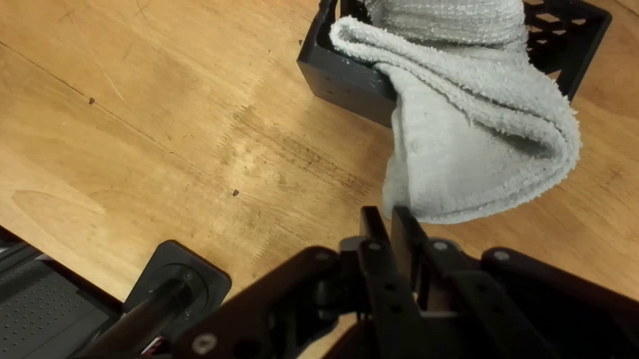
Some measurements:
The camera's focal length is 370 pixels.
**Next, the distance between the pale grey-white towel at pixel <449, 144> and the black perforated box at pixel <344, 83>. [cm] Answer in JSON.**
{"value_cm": 6.3}

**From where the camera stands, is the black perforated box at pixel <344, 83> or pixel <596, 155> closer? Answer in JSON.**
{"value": "black perforated box at pixel <344, 83>"}

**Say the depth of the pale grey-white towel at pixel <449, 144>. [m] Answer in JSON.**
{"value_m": 0.161}

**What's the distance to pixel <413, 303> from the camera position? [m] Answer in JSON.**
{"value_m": 0.091}

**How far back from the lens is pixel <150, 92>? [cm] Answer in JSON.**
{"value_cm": 32.7}

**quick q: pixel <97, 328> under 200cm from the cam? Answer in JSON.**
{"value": true}

